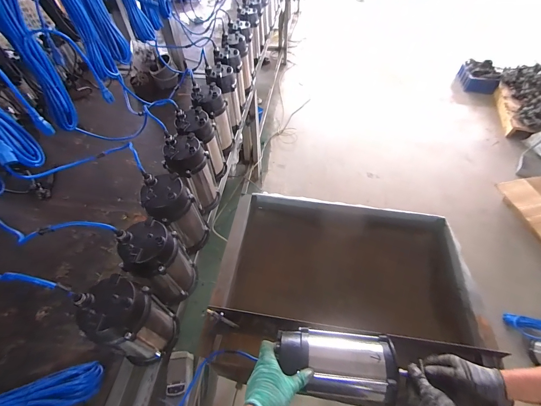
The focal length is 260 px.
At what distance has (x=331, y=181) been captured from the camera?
2053 millimetres

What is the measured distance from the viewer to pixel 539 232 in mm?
1485

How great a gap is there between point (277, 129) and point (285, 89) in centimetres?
61.3

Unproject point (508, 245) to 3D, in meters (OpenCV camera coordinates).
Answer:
(1.454, 0.262, 1.621)

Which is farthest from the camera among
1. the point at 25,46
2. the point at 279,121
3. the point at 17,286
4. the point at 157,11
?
the point at 279,121

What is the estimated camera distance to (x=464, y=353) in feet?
2.205

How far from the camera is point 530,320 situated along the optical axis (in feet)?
4.329

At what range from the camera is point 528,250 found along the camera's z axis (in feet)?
5.193

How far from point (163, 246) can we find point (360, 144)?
74.93 inches

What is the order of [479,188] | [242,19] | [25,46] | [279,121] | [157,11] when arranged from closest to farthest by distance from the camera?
[25,46] → [157,11] → [242,19] → [479,188] → [279,121]

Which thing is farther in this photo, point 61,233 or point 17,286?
point 61,233

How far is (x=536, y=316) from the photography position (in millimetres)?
1377

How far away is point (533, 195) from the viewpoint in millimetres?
1552

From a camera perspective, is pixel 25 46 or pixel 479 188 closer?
pixel 25 46

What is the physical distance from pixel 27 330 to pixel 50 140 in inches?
29.62

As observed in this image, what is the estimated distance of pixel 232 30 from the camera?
1.254 meters

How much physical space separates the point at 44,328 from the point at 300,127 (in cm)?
212.1

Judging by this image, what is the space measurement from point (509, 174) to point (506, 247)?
65.5 cm

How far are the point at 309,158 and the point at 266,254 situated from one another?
1.317 metres

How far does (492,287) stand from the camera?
1563 mm

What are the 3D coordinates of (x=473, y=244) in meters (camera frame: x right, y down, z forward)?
(1.313, 0.268, 1.716)

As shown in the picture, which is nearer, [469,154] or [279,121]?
[469,154]

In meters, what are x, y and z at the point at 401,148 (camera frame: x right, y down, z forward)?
(1.001, -0.415, 2.029)
